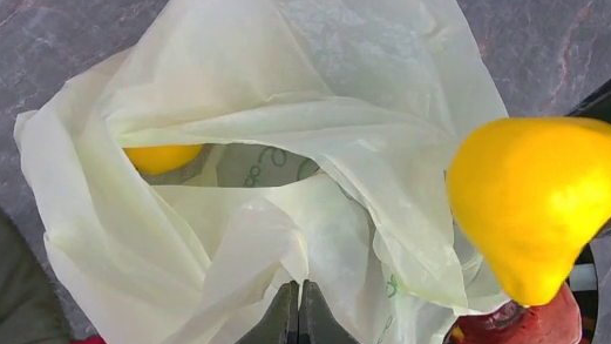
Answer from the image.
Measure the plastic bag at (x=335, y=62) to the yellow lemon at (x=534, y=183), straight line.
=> 19.5 centimeters
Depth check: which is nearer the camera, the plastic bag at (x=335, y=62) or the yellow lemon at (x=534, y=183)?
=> the yellow lemon
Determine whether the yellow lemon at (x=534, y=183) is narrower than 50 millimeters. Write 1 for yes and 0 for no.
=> 0
